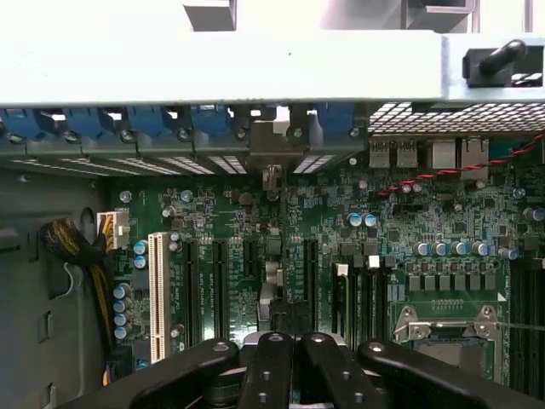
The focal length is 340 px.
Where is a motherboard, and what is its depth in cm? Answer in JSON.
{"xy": [410, 266], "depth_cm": 23.1}
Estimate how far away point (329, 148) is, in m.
0.12
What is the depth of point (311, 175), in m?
0.23
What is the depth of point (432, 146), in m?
0.20
